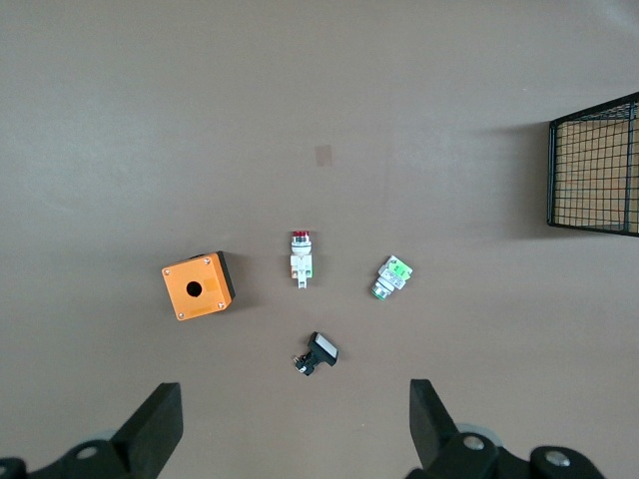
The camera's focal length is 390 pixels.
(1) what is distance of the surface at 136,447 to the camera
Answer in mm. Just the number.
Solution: 114
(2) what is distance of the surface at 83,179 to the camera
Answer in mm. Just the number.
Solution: 573
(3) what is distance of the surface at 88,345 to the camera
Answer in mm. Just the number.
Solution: 605
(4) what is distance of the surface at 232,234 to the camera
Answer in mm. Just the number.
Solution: 586
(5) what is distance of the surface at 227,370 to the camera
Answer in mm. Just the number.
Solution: 613
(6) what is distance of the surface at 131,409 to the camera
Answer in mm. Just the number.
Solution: 619
